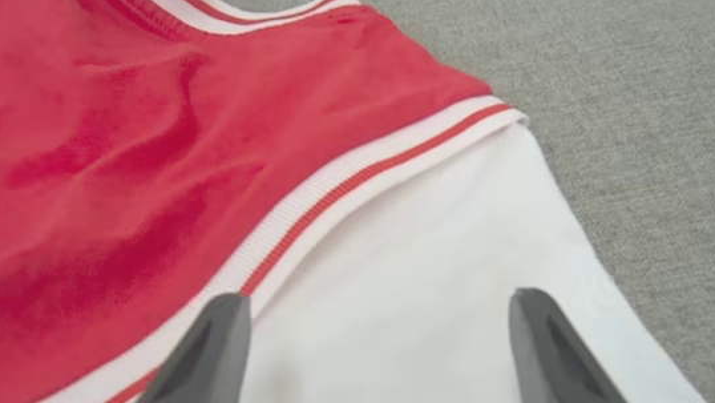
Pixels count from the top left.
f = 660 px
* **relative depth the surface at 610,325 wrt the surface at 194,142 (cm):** -6.5
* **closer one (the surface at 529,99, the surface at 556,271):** surface at 556,271
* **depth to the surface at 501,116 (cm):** 16.6
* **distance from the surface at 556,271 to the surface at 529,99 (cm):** 6.6
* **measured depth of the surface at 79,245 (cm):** 14.8
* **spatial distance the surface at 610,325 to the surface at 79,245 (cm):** 11.5
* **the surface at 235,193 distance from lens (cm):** 16.4
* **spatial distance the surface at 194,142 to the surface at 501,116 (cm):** 8.4
